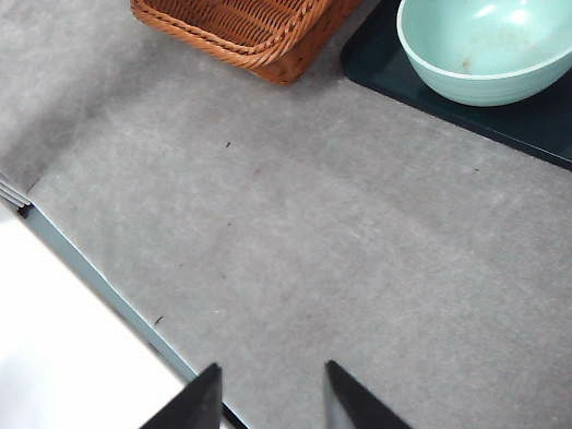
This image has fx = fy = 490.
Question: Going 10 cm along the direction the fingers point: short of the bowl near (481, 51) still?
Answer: yep

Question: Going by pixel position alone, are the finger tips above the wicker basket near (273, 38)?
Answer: nope

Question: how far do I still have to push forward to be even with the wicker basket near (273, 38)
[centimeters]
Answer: 28.3

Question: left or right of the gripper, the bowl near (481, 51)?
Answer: right

